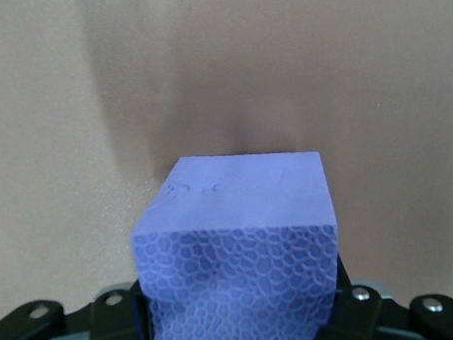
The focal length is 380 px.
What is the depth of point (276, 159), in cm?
15.7
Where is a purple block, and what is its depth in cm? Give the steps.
Location: (235, 239)
Endpoints: (135, 258), (336, 251)
Size in pixels = √((336 − 135)² + (258 − 251)²) = 201 px
Actual size ≈ 5.8 cm
Distance from the camera = focal length × actual size / size in pixels = 380 × 5.8 / 201 = 11.0 cm
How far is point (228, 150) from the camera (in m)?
0.164
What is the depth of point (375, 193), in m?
0.178
